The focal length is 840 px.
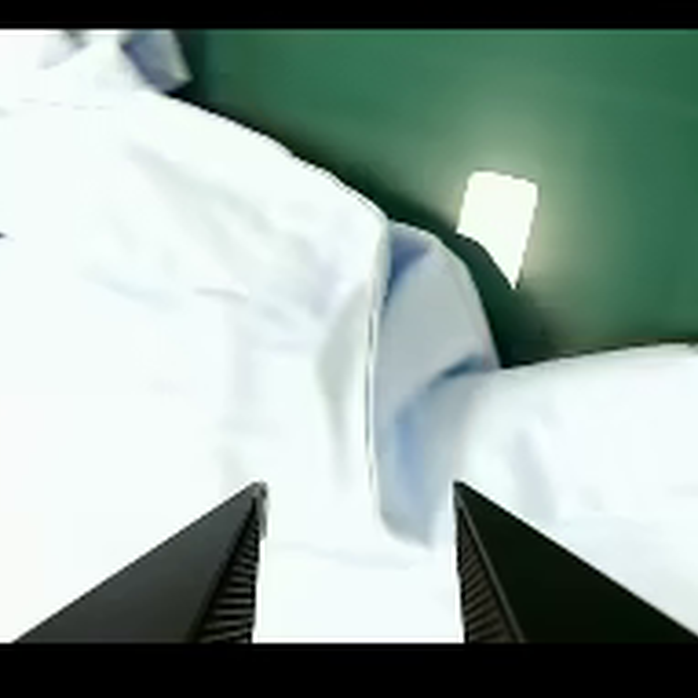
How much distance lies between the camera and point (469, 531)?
5.66 inches

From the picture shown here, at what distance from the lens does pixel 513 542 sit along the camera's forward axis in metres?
0.13

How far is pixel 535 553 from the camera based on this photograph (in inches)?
5.11

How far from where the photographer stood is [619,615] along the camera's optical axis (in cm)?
10.9

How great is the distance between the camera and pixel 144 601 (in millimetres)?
112

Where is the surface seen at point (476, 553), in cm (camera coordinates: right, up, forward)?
(2.1, -3.4, 14.0)

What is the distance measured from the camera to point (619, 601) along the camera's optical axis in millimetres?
114

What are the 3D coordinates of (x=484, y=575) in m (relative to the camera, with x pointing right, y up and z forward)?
(0.022, -0.037, 0.136)

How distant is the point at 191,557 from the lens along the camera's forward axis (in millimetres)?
128

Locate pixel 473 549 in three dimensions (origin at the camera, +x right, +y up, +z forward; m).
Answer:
(0.021, -0.034, 0.142)

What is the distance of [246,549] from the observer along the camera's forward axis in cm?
14.6

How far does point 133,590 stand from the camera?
0.12 metres
